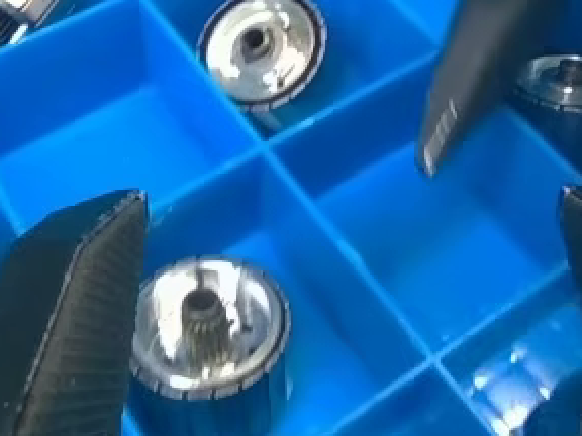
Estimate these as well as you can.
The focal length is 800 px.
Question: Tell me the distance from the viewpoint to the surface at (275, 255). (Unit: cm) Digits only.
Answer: 19.2

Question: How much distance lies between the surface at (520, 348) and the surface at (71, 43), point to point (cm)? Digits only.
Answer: 12.9

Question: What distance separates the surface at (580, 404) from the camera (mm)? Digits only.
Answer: 166

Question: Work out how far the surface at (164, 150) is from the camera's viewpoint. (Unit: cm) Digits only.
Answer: 20.9

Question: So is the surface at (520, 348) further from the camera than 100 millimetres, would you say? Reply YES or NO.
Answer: YES

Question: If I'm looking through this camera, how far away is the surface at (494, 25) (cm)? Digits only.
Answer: 14.7

